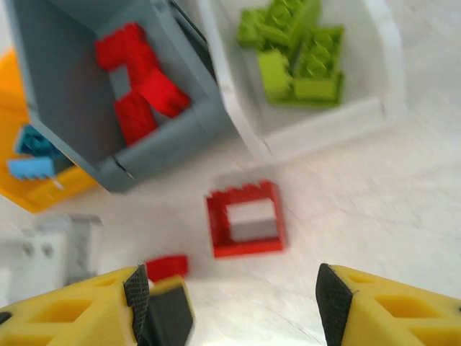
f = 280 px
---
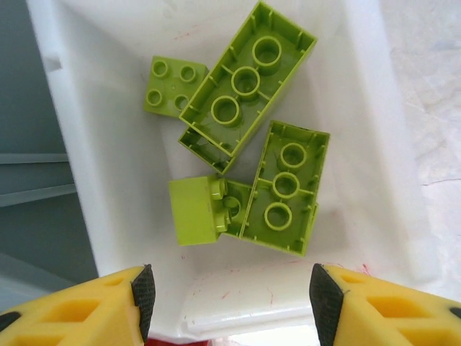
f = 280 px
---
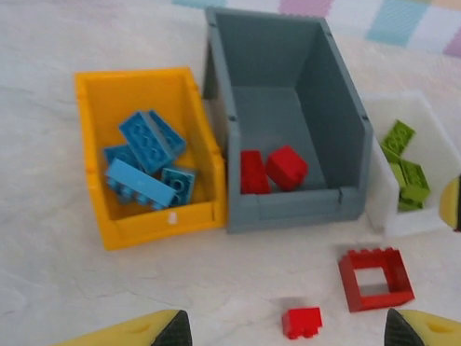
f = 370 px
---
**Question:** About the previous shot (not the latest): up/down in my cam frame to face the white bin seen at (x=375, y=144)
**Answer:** Up.

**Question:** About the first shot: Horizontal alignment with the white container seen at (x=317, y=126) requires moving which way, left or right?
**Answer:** Right.

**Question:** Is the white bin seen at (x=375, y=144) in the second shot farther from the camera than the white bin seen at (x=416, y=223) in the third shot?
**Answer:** No.

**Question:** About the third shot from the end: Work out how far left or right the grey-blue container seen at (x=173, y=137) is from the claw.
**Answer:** 4.9 centimeters left.

